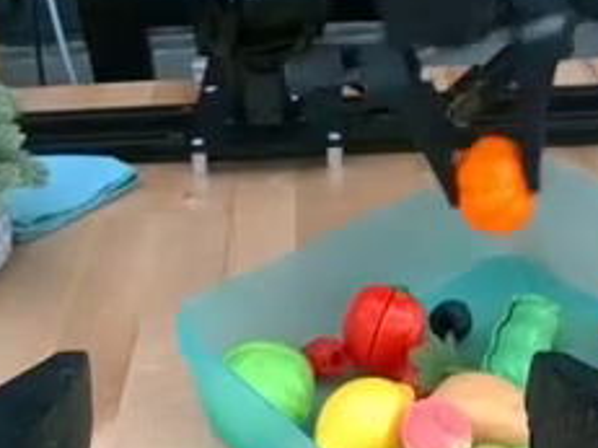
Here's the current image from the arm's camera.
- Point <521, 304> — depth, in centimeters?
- 46.0 centimeters
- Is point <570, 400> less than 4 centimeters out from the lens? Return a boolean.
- false
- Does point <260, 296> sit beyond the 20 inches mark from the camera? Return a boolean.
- false
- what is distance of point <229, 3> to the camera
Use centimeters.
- 64.0 centimeters
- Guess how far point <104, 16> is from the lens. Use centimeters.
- 95.8 centimeters
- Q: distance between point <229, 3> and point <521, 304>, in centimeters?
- 32.6 centimeters
